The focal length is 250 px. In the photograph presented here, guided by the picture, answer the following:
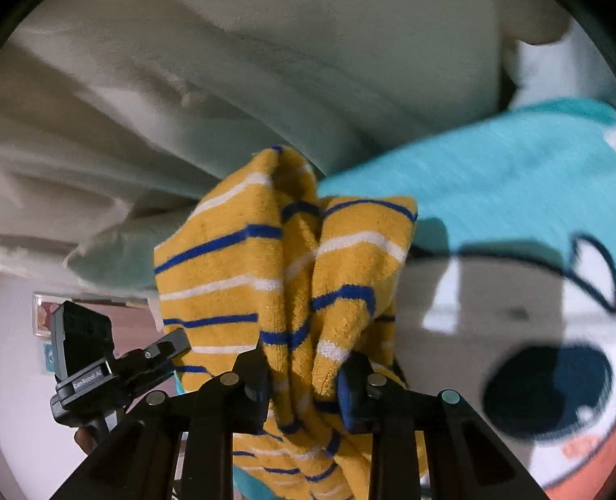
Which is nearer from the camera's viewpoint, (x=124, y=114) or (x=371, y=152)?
(x=124, y=114)

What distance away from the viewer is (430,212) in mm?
174

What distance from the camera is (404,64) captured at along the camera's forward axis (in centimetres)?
13.5

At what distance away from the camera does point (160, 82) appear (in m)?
0.14

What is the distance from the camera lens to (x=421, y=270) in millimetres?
182

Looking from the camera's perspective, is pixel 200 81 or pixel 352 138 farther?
pixel 352 138

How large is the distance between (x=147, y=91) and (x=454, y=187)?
0.26m

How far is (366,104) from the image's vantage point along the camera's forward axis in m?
0.18

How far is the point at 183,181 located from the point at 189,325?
207 mm

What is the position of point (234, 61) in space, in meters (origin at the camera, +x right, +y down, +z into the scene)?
(-0.050, -0.134, 0.131)

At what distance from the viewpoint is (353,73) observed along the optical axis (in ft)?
0.49

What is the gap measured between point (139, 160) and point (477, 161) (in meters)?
0.32

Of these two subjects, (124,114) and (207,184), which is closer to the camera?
(124,114)

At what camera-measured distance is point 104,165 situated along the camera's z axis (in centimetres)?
19.0

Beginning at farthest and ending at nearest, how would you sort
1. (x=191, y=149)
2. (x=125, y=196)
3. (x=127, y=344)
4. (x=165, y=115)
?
(x=127, y=344) > (x=125, y=196) > (x=191, y=149) > (x=165, y=115)

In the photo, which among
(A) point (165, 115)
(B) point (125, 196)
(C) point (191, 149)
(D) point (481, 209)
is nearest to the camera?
(D) point (481, 209)

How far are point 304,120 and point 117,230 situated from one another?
0.28 metres

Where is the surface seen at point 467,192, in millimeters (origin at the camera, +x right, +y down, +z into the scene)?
(115, -43, 148)

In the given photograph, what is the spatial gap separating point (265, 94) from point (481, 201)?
0.18 metres

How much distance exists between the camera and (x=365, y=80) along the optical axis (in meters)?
0.16

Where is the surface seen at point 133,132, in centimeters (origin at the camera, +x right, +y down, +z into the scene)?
(-17.4, -12.2, 18.2)

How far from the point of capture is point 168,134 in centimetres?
19.5

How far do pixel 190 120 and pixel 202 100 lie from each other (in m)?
0.03
